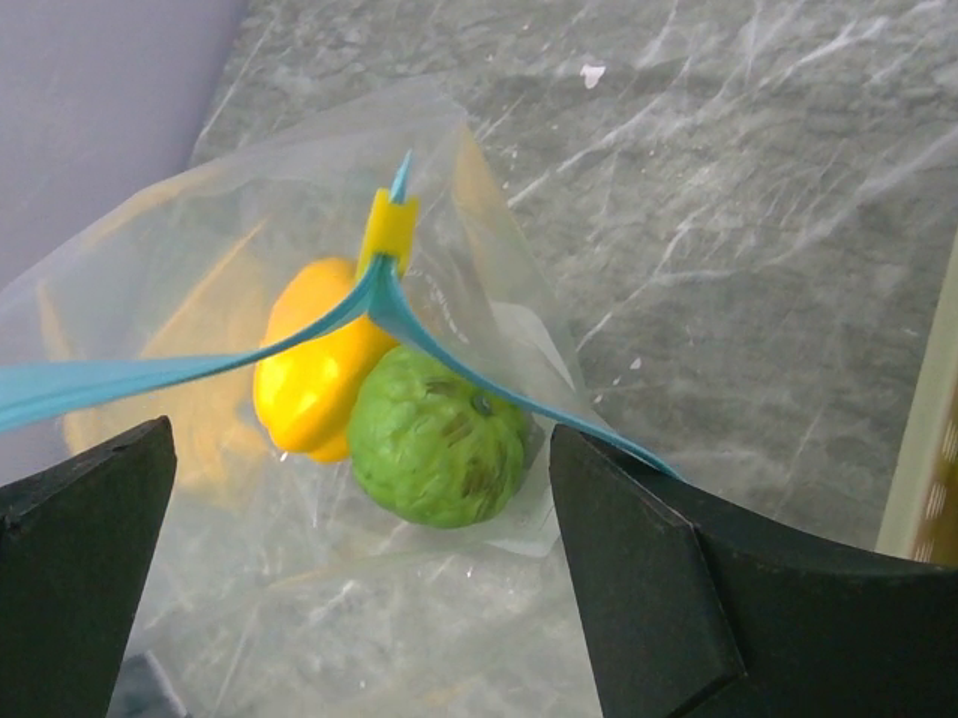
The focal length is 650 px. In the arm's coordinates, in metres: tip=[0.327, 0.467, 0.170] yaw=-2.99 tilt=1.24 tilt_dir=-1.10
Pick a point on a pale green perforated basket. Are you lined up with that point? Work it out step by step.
Pale green perforated basket: at (925, 508)
Where the gripper would land if lowered straight down: (632, 474)
Offset right in the picture ≈ 0.094 m
Offset up in the picture ≈ -0.015 m
Picture right, in the arm's axes = (cos(yaw), sin(yaw)) = (cos(-2.99), sin(-2.99)) = (-0.989, -0.151)
Picture up, in the arm's axes = (-sin(yaw), cos(yaw)) = (0.151, -0.989)
Move = offset right × picture right + offset up × picture up = 0.094 × (-0.989, -0.151) + (-0.015) × (0.151, -0.989) = (-0.095, 0.001) m
Goal = tip + move = (0.327, 0.467) + (-0.095, 0.001) = (0.232, 0.468) m
Length of the move = √((-0.095)² + 0.001²) = 0.095 m
Lined up (within 0.02 m)? 0.095 ≥ 0.02, so no
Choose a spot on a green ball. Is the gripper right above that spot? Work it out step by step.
Green ball: at (435, 433)
Where the gripper would land if lowered straight down: (632, 474)
Offset right in the picture ≈ -0.043 m
Offset up in the picture ≈ 0.014 m
Picture right, in the arm's axes = (cos(yaw), sin(yaw)) = (cos(-2.99), sin(-2.99)) = (-0.989, -0.151)
Picture up, in the arm's axes = (-sin(yaw), cos(yaw)) = (0.151, -0.989)
Move = offset right × picture right + offset up × picture up = -0.043 × (-0.989, -0.151) + 0.014 × (0.151, -0.989) = (0.045, -0.007) m
Goal = tip + move = (0.327, 0.467) + (0.045, -0.007) = (0.372, 0.460) m
Length of the move = √(0.045² + (-0.007)²) = 0.046 m
Lined up (within 0.02 m)? 0.046 ≥ 0.02, so no
